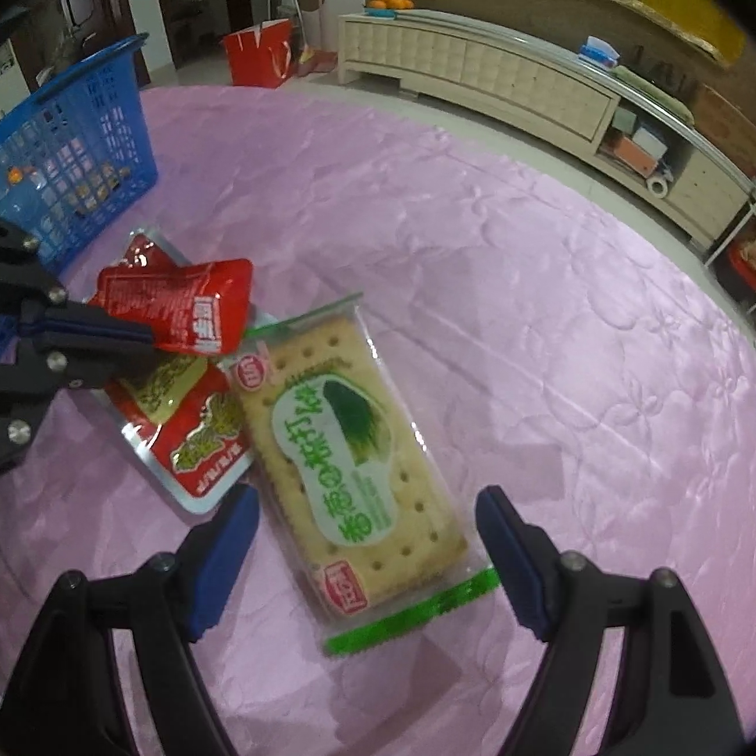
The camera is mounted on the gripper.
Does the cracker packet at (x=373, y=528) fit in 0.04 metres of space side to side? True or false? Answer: false
